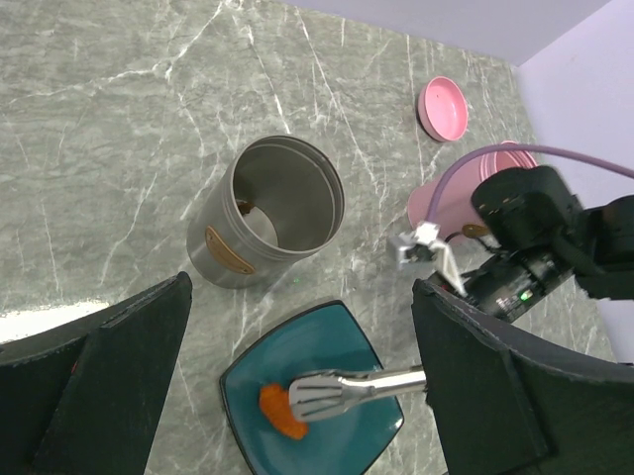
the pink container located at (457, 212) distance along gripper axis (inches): 11.1
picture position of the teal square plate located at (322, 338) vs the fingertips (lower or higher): lower
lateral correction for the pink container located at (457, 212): right
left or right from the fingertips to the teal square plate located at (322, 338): right
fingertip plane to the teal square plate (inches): 4.5
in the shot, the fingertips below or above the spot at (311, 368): above
